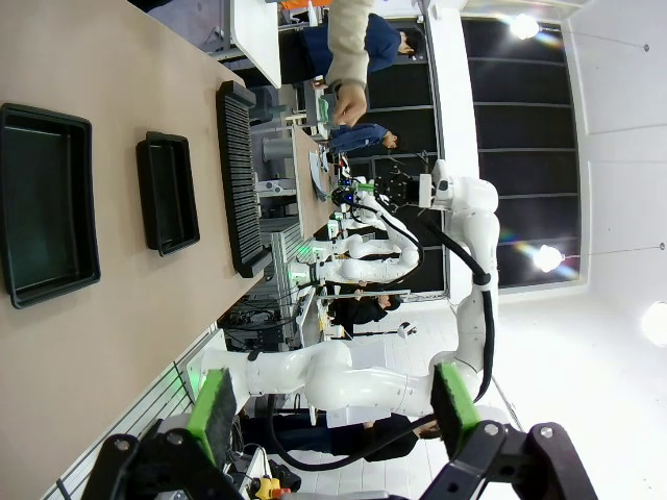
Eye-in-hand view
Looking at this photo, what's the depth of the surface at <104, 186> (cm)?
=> 43.2
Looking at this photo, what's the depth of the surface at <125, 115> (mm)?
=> 469
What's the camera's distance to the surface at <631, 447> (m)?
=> 2.129
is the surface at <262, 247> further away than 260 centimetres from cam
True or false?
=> false
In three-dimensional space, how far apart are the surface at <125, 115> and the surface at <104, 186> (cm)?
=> 12.1
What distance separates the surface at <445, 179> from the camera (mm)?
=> 840
